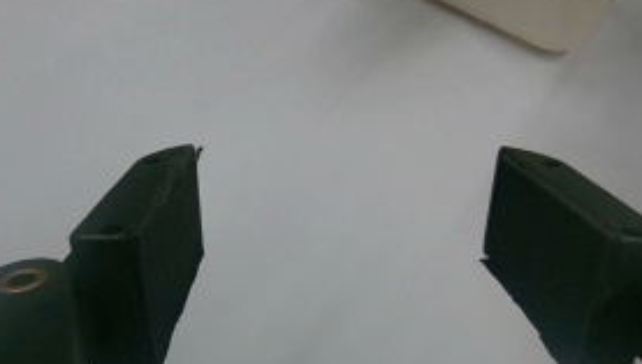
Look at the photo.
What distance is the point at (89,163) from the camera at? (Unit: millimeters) 252 mm
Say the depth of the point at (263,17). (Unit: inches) 13.8 in
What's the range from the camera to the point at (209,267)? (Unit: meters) 0.222 m
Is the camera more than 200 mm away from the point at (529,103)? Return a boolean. True
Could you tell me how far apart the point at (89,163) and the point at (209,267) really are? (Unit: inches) 3.4 in
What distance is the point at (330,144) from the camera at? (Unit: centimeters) 28.1 cm
